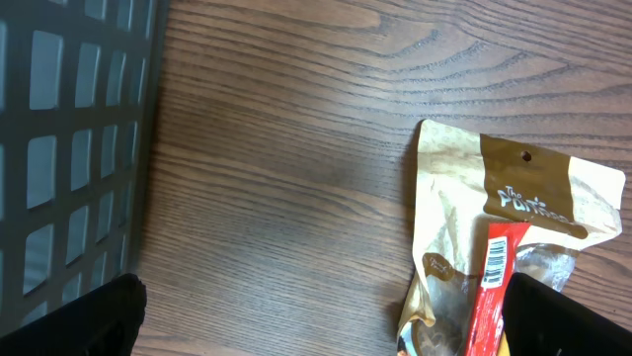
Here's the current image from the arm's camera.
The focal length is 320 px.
**Question:** Which is nearer to bumping into the bottom border of the picture: the red barcoded wrapper located at <506, 235> or the brown pouch located at <492, 179>?
**Answer:** the red barcoded wrapper

**Question:** Would the brown pouch located at <492, 179> be in the half of this photo touching the neighbouring image if the neighbour went on the left?
**Answer:** no

**Question:** To set a sponge in the same half of the image as the red barcoded wrapper located at <506, 235>, should the robot put it in the left or right half?
**Answer:** right

